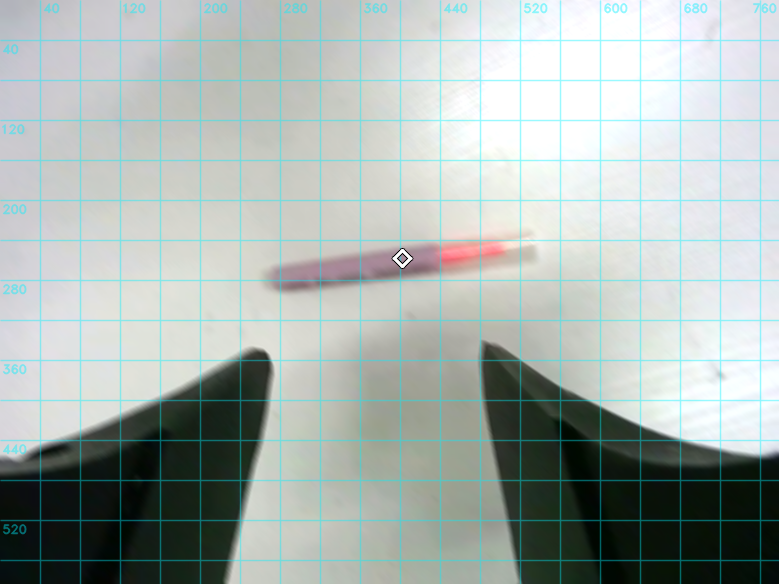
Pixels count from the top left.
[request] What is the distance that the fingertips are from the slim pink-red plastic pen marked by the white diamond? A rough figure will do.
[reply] 63 mm
